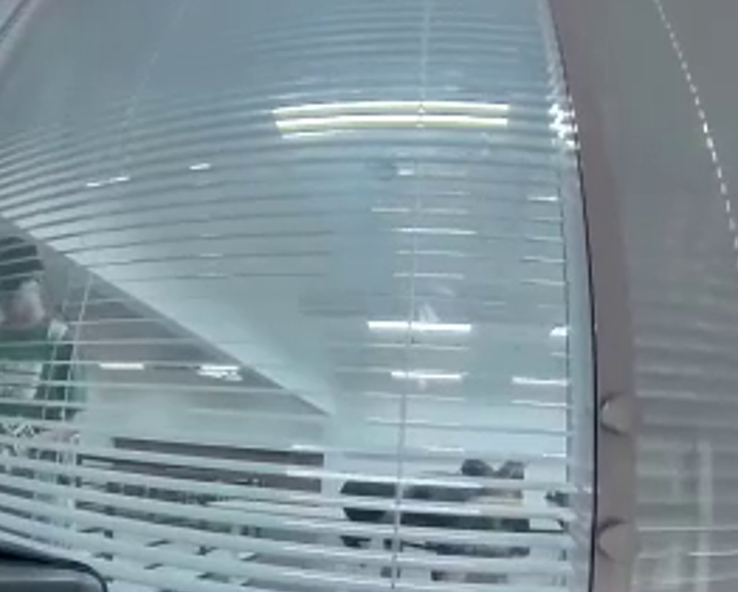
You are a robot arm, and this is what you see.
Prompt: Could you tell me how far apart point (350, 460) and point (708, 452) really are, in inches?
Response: That's roughly 11.6 inches.

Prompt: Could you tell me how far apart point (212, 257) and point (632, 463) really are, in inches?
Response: That's roughly 16.3 inches.

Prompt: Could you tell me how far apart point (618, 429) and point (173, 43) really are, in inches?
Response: That's roughly 29.0 inches.

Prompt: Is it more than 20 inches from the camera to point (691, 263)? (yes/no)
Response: No

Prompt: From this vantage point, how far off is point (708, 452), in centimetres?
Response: Close to 26.5 centimetres.

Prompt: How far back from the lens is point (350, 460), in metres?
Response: Its depth is about 0.314 metres.

